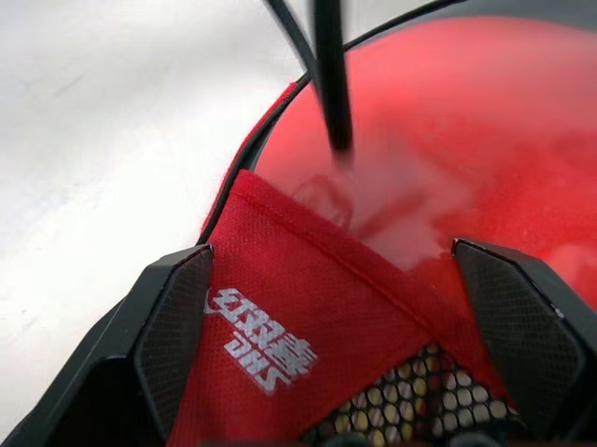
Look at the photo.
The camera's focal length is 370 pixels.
Tell me which of the point at (220, 137) and the point at (266, 286) sits nearer to the lens. Return JSON. -> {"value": "point at (266, 286)"}
Farther one, the point at (110, 212) or the case at (281, 345)? Return JSON. -> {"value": "point at (110, 212)"}
Distance from the point at (484, 331) to the case at (281, 345)? I need it in centimeters. Round it. Return JSON. -> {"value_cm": 5}
Roughly how far is the point at (220, 137) from the point at (266, 286) in the actual scene? I need it in centimeters. Round it. Return JSON. -> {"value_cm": 9}
